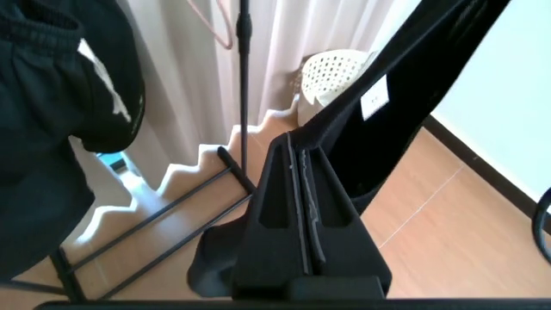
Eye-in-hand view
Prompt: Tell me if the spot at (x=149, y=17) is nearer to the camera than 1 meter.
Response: Yes

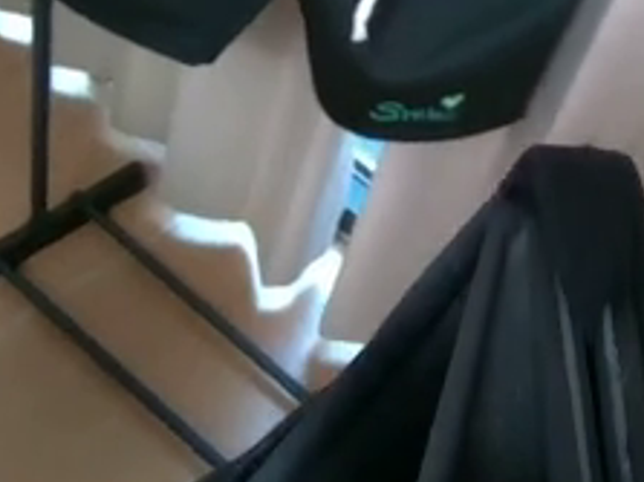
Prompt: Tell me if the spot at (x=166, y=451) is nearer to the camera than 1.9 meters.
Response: Yes

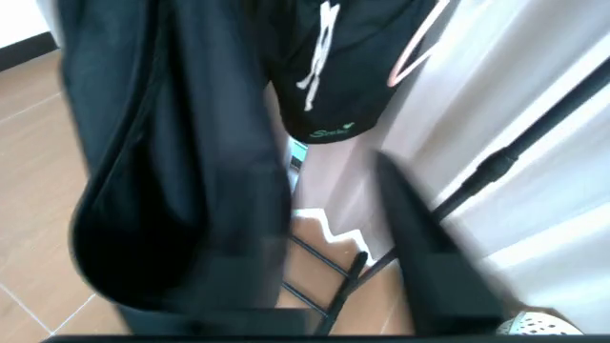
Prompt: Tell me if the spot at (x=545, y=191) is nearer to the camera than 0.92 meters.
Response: Yes

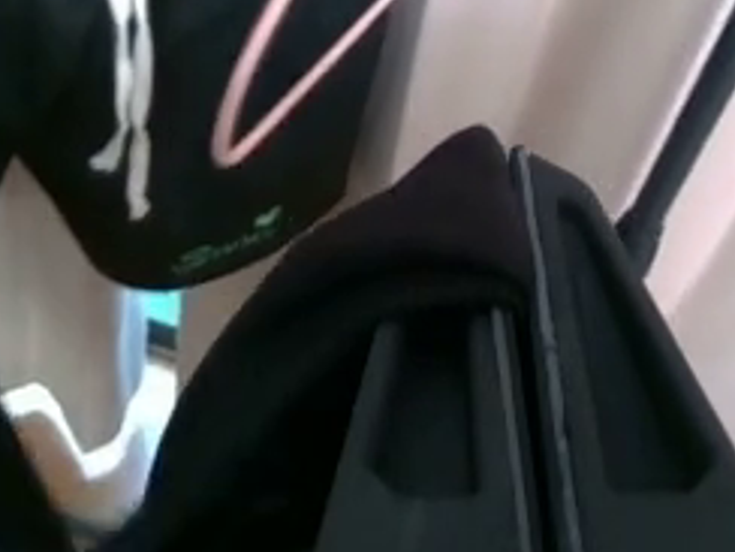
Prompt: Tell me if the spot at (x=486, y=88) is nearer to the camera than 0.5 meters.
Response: No

